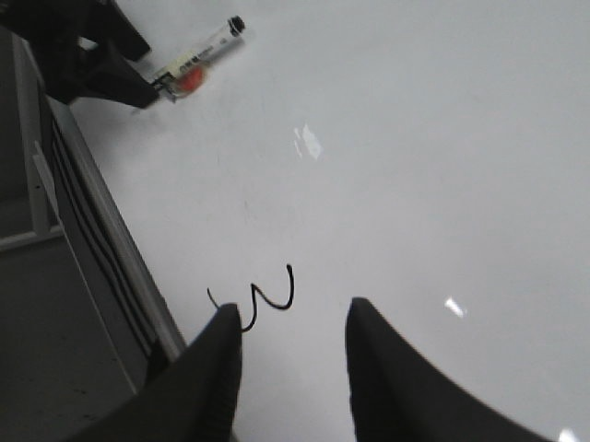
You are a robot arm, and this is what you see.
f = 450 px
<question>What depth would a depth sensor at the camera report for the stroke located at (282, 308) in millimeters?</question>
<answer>The depth is 347 millimetres.</answer>
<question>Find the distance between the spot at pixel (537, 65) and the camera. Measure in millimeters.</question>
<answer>300 millimetres, roughly.</answer>
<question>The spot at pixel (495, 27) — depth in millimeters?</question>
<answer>It's roughly 318 millimetres from the lens.</answer>
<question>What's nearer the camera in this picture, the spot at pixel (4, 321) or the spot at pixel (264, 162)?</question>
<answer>I'd say the spot at pixel (264, 162).</answer>
